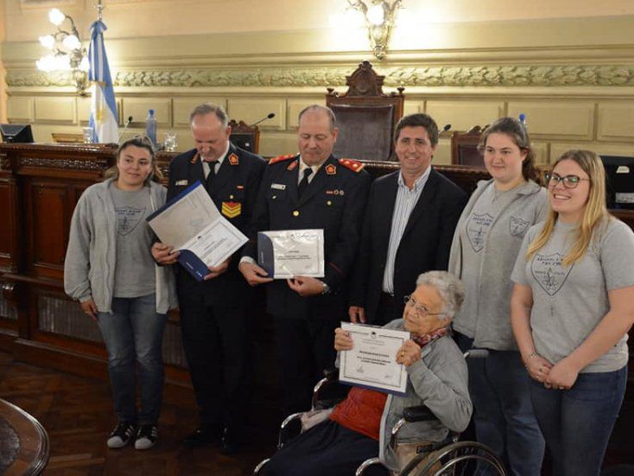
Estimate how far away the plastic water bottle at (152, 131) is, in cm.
601.2
